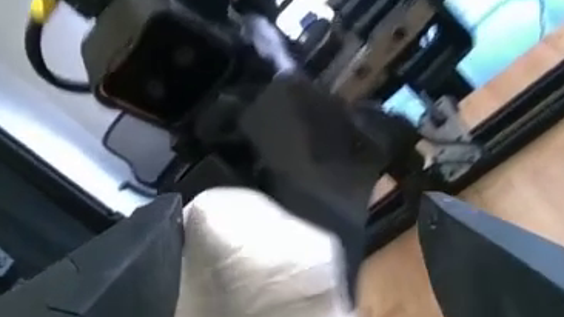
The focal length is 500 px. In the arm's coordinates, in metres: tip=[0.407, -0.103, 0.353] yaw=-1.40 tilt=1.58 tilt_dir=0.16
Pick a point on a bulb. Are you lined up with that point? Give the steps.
Bulb: at (253, 290)
Where the gripper would land if it went straight down: below the image
Gap right in the image ≈ -0.019 m
Gap up in the image ≈ -0.007 m (measured in the arm's xy plane; from this camera angle, the point appears above the landing spot)
Image right, in the arm's axes = (cos(yaw), sin(yaw)) = (cos(-1.40), sin(-1.40)) = (0.170, -0.985)
Image up, in the arm's axes = (-sin(yaw), cos(yaw)) = (0.985, 0.170)
Move = gap right * image right + gap up * image up = -0.019 * (0.170, -0.985) + (-0.007) * (0.985, 0.170) = (-0.010, 0.018) m
New position = tip + move = (0.407, -0.103) + (-0.010, 0.018) = (0.397, -0.085) m
Length of the move = sqrt((-0.010)^2 + 0.018^2) = 0.021 m
Lined up (within 0.02 m)? 0.021 >= 0.02, so no
